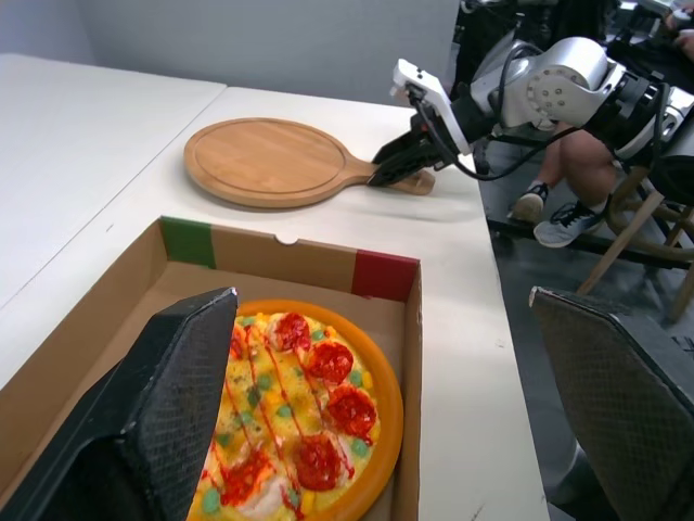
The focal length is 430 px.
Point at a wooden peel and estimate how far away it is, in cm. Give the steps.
Pixel: (264, 163)
Edge pixels: (185, 158), (373, 169)
Apparent span = √((373 − 185)² + (169 − 158)²) = 188 px
Actual span ≈ 21.4 cm
Depth = focal length × actual span / apparent span = 430 × 21.4 / 188 = 48.9 cm
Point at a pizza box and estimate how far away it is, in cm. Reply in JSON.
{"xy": [179, 259], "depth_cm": 36.9}
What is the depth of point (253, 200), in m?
0.43
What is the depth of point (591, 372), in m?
0.08
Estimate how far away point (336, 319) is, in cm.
30.7
